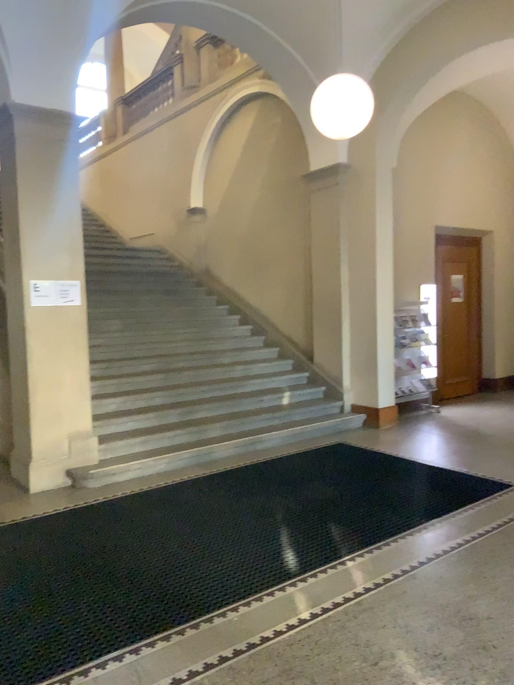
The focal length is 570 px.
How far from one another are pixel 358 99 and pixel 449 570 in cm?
350

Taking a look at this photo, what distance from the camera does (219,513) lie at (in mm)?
4238

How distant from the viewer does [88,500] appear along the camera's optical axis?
461 centimetres

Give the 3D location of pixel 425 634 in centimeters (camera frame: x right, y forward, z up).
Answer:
(79, 266, -140)

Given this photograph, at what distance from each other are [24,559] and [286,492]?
2.04m

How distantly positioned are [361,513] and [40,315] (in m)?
3.14

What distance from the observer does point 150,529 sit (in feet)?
13.0

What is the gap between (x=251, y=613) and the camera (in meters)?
2.89

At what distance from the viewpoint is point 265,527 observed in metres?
3.96

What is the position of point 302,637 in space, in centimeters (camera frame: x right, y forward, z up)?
(22, 268, -142)

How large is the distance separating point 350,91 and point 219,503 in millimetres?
3435

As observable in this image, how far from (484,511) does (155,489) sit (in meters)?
2.62

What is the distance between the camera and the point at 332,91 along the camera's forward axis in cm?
455

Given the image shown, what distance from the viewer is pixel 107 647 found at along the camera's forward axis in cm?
260

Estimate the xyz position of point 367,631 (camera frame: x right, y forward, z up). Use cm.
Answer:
(53, 270, -140)

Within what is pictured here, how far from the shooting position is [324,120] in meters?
4.61

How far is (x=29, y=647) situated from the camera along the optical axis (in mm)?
2602
